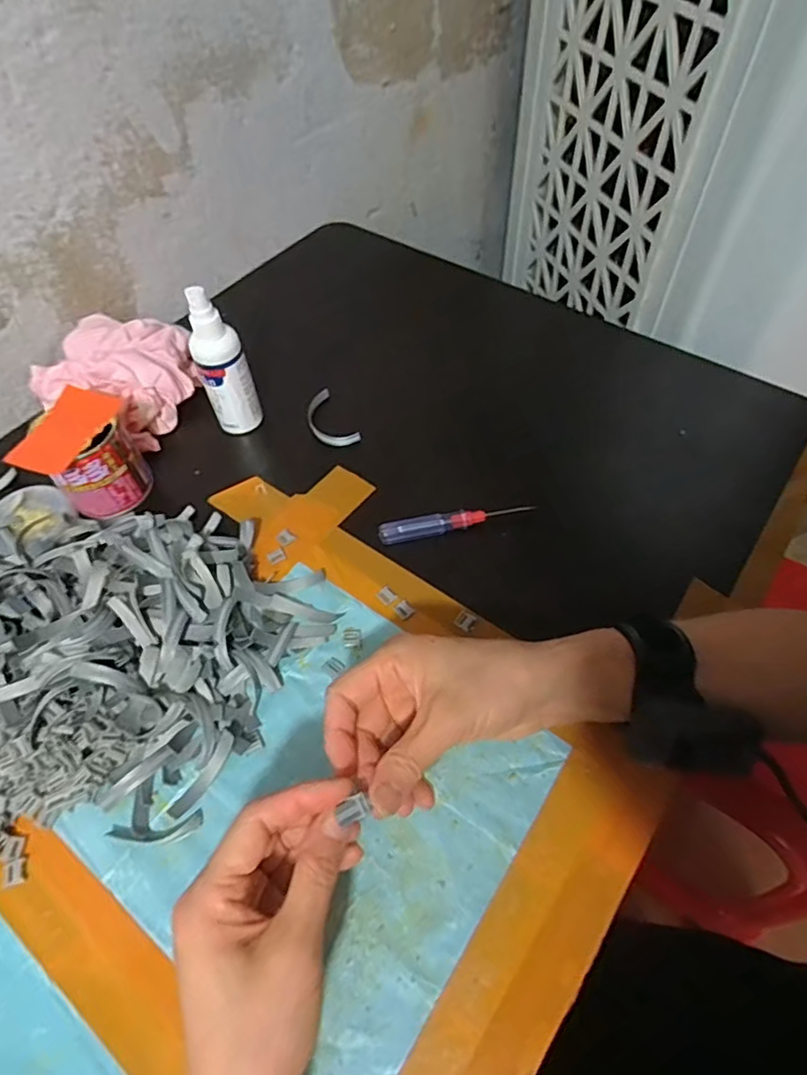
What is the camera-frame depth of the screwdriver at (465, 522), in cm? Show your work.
Opposite edges: (379, 537), (533, 506)
Physical span parallel to the image plane ≈ 12.2 cm
Span in pixels = √((533 - 379)² + (537 - 506)²) = 157 px
Focal length ≈ 580 px
Distance = focal length · physical span / span in pixels = 580 · 12.2 / 157 = 45.1 cm
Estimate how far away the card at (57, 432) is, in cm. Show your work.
Opposite edges: (101, 392), (31, 472)
Physical span parallel to the image plane ≈ 7.9 cm
Span in pixels = √((101 - 31)² + (472 - 392)²) = 106 px
Distance = focal length · physical span / span in pixels = 580 · 7.9 / 106 = 43.2 cm
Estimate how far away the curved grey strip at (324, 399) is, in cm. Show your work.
Opposite edges: (316, 393), (354, 445)
Physical span parallel to the image plane ≈ 5.8 cm
Span in pixels = √((354 - 316)² + (445 - 393)²) = 64 px
Distance = focal length · physical span / span in pixels = 580 · 5.8 / 64 = 52.6 cm
